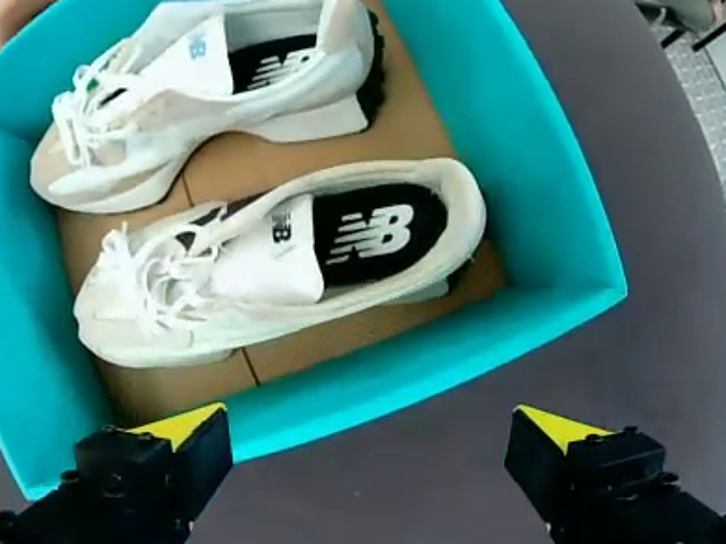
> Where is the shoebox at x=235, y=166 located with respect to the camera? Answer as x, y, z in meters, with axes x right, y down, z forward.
(-0.106, -0.080, 0.285)
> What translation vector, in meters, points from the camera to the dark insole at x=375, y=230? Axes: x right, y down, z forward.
(0.002, -0.025, 0.246)
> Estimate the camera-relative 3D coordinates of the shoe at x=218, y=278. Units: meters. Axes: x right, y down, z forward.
(-0.077, 0.004, 0.187)
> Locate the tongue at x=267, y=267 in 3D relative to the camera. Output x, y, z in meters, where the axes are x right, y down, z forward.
(-0.050, -0.001, 0.183)
